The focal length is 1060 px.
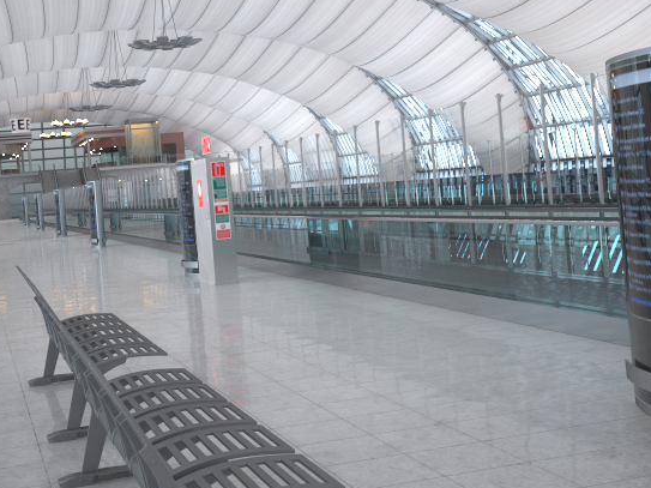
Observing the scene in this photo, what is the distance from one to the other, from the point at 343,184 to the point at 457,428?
40.5ft

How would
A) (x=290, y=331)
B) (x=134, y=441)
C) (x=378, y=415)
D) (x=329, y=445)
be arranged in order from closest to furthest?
(x=134, y=441), (x=329, y=445), (x=378, y=415), (x=290, y=331)

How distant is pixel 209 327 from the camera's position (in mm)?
10546

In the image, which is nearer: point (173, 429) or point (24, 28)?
point (173, 429)

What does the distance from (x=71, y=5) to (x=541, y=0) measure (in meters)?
26.4

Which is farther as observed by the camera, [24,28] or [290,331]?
[24,28]

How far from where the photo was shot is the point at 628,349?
7662 millimetres

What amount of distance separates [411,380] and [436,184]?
7.53m

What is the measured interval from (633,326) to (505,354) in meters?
2.12

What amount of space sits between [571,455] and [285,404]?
2092 millimetres

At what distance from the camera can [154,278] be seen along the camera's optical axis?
56.4 ft

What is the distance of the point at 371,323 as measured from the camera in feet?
32.8

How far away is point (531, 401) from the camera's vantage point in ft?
20.5

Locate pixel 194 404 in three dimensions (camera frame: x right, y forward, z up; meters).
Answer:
(-0.55, 4.49, -0.67)

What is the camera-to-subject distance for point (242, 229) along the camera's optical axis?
18.5 meters

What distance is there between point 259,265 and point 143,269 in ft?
10.8

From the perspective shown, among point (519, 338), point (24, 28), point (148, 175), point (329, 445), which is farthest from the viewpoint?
point (24, 28)

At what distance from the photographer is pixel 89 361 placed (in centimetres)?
302

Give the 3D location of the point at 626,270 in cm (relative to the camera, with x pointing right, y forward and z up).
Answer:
(161, 581, -14)

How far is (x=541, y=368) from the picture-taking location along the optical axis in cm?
719

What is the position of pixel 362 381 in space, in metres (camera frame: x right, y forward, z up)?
(0.24, 7.19, -0.91)

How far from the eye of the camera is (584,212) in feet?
34.8

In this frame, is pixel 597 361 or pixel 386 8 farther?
pixel 386 8
